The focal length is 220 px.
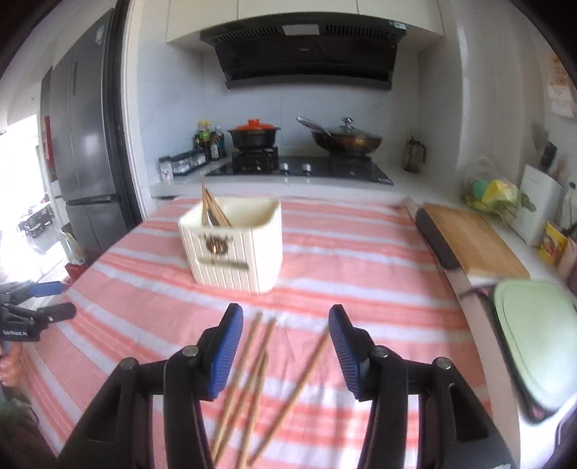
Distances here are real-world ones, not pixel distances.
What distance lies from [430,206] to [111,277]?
2.783 ft

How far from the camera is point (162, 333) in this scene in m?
0.30

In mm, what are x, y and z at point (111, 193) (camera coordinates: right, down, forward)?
(-847, -274, 815)

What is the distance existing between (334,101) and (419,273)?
3.400 ft

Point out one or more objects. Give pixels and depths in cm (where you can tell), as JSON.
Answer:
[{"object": "grey fridge", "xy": [87, 152]}, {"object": "cream ribbed utensil holder", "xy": [234, 249], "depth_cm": 33.3}, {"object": "pale green lid", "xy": [534, 332]}, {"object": "wok", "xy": [346, 141], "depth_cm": 76.2}, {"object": "wooden cutting board", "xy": [472, 242], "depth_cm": 35.9}, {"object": "red-lidded pot", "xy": [254, 134], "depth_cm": 86.4}]

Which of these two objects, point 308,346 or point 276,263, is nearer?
point 308,346

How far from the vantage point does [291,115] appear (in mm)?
1080

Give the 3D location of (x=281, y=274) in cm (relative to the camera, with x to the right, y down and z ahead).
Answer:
(-0.7, 4.7, 41.5)

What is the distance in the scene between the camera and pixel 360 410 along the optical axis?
0.20m

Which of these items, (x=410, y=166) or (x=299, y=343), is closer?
(x=299, y=343)

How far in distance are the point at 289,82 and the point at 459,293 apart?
117.3 cm

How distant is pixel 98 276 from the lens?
400 mm

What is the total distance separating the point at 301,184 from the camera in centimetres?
71.1

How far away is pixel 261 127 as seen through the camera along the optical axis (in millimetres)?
866

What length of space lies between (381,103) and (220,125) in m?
0.95

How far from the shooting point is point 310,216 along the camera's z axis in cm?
62.5

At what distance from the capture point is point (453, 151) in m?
0.62

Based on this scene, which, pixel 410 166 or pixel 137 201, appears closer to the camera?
pixel 137 201
